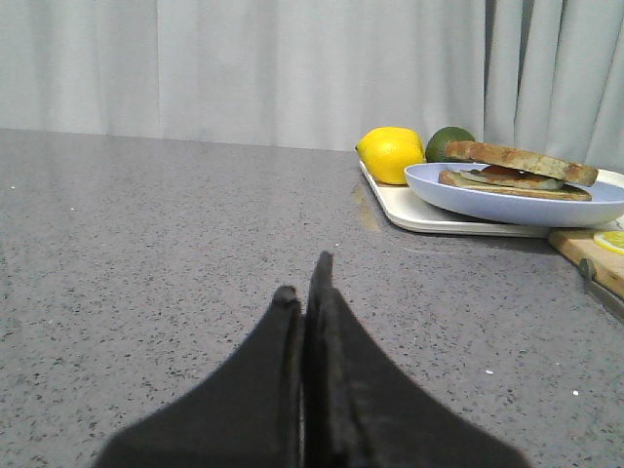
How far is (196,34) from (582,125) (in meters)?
0.628

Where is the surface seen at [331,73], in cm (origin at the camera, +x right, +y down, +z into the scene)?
(2.8, -21.6, 74.6)

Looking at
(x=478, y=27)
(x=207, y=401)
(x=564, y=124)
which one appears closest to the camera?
(x=207, y=401)

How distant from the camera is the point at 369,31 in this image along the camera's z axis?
28.59 inches

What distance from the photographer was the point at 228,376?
7.2 centimetres

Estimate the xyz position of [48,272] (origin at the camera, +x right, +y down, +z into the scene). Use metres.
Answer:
(-0.187, 0.043, 0.341)

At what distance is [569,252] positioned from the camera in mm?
415

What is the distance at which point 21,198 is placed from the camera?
0.481 meters

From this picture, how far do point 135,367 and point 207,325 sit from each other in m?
0.050

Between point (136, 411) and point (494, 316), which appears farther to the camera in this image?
point (494, 316)

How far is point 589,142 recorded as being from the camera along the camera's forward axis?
0.797 m

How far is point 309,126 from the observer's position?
775 mm

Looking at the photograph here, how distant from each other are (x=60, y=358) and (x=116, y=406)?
0.053 m

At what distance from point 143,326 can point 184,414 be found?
0.245m

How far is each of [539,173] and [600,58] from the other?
1.327ft

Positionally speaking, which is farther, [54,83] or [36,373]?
[54,83]

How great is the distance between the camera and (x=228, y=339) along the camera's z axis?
27.9cm

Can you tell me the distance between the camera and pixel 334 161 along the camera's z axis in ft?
2.363

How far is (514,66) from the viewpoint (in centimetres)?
74.5

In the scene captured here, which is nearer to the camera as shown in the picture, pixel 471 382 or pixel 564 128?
pixel 471 382

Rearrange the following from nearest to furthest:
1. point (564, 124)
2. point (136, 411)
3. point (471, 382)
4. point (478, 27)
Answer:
point (136, 411) < point (471, 382) < point (478, 27) < point (564, 124)

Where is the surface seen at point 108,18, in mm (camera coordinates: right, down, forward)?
(-299, -285, 707)

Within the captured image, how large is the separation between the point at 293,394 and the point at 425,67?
74.4 centimetres
